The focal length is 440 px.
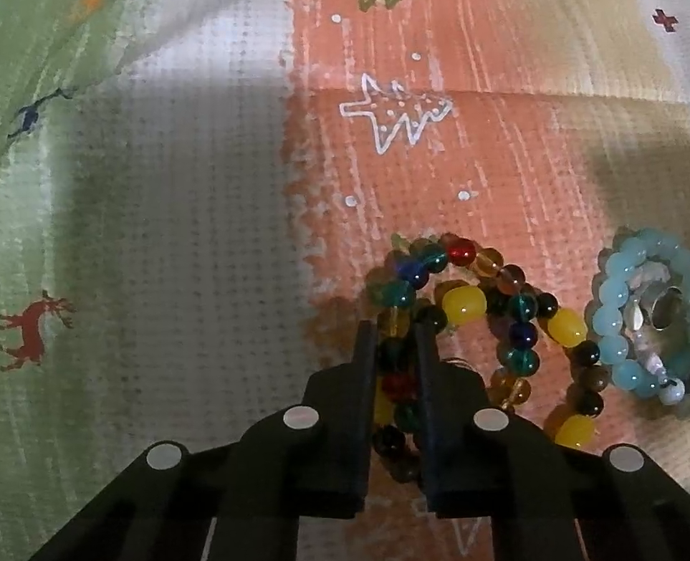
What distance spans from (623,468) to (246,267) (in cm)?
11.6

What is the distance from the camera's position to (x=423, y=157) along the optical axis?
151mm

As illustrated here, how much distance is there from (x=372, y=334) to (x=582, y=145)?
4.84 inches

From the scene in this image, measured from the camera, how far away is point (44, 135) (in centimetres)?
12.6

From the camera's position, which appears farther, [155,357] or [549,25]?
[549,25]

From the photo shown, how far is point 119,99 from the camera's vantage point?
135 mm

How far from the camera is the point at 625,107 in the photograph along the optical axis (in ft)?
0.55

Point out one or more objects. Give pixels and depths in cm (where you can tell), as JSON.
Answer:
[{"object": "multicoloured bead bracelet", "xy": [566, 329]}, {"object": "striped cloth", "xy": [170, 185], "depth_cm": 14.1}]

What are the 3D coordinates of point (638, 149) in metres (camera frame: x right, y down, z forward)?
(0.132, -0.057, 0.161)

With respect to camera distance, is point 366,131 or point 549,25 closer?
point 366,131

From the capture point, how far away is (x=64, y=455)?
0.12m

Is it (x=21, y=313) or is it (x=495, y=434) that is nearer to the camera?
(x=495, y=434)

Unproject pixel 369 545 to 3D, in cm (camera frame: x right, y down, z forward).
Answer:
(0.5, 8.1, 11.7)

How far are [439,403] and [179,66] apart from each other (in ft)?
0.47

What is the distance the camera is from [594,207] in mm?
152

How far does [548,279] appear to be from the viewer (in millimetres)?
144

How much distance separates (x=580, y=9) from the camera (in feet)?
0.59
